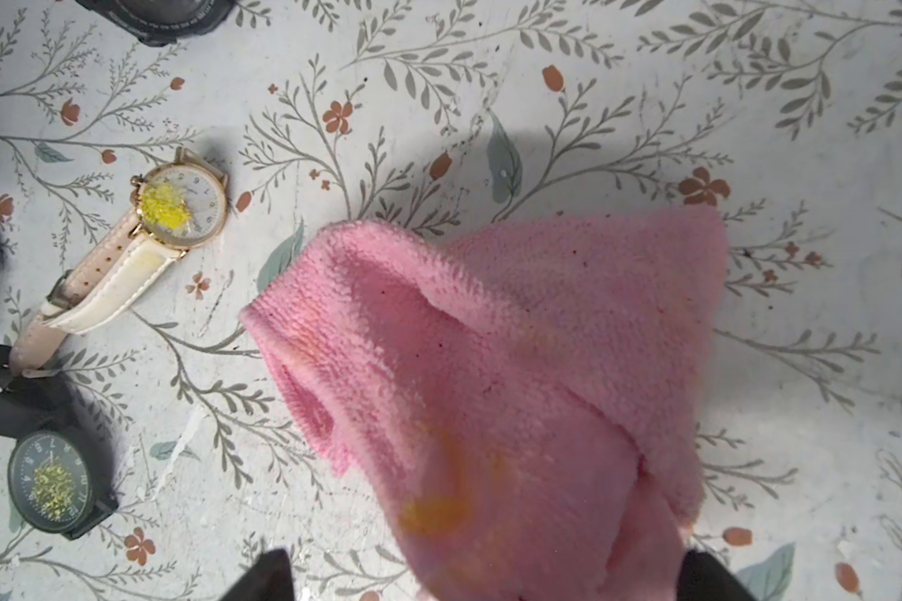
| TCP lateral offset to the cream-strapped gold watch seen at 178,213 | Left by 12 centimeters. |
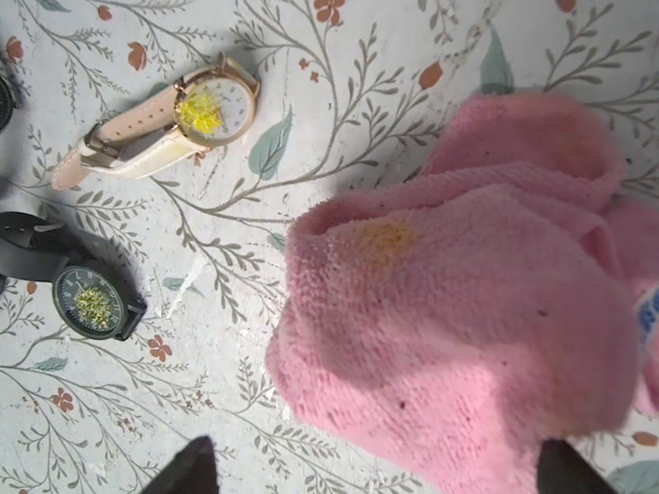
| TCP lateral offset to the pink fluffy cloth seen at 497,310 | Right by 3 centimeters. |
